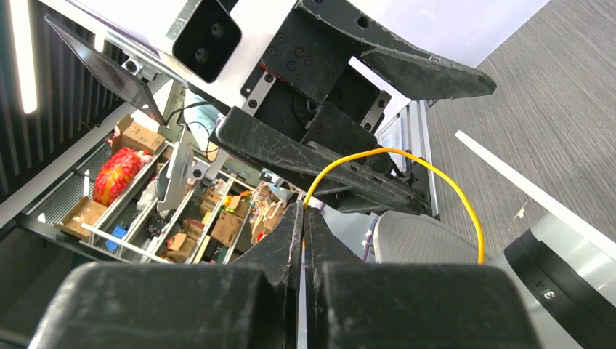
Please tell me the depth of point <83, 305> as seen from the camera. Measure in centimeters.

3.1 centimeters

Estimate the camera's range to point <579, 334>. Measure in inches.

4.7 inches

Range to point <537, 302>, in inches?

5.1 inches

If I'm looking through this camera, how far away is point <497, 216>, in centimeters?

34.2 centimeters

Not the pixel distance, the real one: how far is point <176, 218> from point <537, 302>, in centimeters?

388.3 centimeters

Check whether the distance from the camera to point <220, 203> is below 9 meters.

yes

